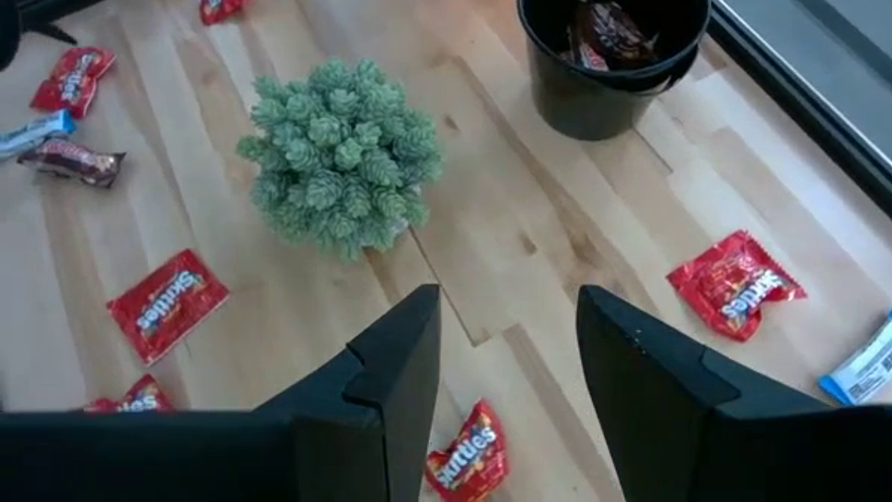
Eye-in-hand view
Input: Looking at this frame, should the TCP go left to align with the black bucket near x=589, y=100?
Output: no
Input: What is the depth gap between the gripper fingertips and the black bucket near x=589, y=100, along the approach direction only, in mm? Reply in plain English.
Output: To be level with the black bucket near x=589, y=100, the gripper must still advance 298 mm.
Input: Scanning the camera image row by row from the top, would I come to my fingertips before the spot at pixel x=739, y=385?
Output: Yes.
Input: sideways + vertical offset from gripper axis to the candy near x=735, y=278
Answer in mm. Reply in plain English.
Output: The alignment correction needed for the candy near x=735, y=278 in the gripper's own frame is 197 mm to the right and 117 mm down.
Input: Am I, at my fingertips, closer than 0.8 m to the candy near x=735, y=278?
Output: yes
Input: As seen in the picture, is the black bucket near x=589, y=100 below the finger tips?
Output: No.
